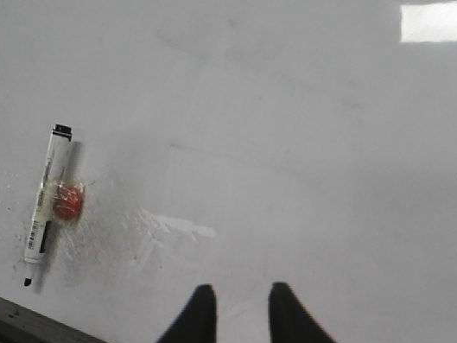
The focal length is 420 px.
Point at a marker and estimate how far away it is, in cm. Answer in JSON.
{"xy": [59, 151], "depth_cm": 36.3}
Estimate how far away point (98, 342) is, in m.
0.341
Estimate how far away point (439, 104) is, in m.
0.249
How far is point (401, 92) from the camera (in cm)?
25.9
